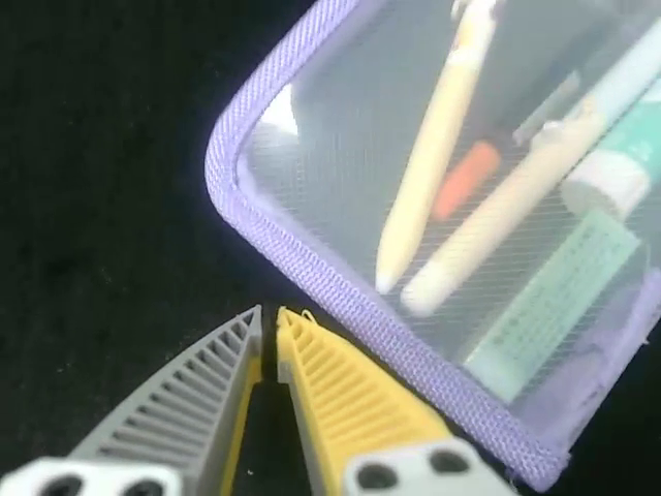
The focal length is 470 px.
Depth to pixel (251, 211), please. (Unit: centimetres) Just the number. 15.0
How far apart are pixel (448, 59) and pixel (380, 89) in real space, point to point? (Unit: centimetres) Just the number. 2.6
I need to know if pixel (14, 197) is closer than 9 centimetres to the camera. no
